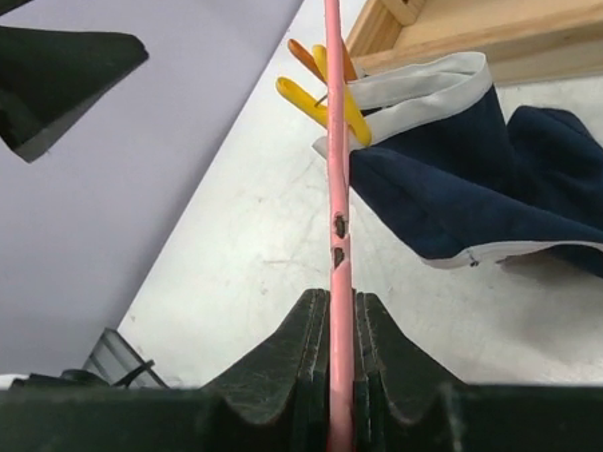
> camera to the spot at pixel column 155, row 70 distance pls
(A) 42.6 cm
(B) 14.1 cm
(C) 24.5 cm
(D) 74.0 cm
D
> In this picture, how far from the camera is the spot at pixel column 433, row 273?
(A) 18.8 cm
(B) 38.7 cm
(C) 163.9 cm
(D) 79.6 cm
B
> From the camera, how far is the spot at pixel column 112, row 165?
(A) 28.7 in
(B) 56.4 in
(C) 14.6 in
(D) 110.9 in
A
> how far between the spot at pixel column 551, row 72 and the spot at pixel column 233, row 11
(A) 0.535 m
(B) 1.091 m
A
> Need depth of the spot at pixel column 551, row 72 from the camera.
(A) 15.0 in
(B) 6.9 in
A
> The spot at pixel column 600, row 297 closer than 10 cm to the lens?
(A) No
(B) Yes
A
